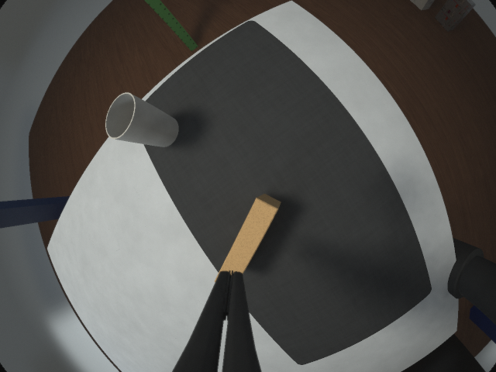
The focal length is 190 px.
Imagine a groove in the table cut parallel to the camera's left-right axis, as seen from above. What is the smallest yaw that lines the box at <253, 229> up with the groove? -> 64°
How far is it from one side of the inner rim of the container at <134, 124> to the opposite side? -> 4.8 centimetres
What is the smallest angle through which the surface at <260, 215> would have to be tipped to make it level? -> 0°
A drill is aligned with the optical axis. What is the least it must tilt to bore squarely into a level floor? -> 13°
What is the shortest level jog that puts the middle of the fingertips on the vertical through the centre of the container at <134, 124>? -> 18.5 centimetres
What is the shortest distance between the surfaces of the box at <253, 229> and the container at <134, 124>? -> 13.6 centimetres
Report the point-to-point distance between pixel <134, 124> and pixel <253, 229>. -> 15.2 centimetres
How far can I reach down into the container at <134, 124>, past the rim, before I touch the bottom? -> 8.0 centimetres
